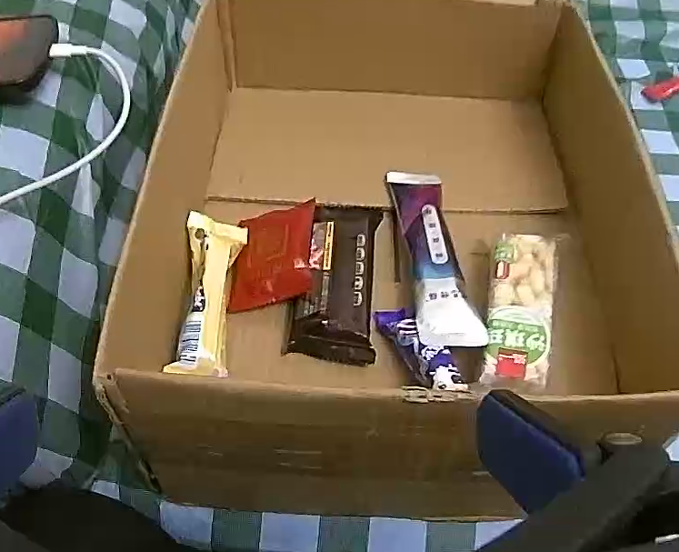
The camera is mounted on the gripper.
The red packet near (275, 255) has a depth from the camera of 0.420 m.
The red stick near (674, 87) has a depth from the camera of 0.598 m.
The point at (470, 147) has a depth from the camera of 0.514 m.
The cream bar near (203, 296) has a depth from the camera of 0.387 m.
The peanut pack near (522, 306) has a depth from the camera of 0.389 m.
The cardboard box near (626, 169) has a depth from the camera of 0.385 m.
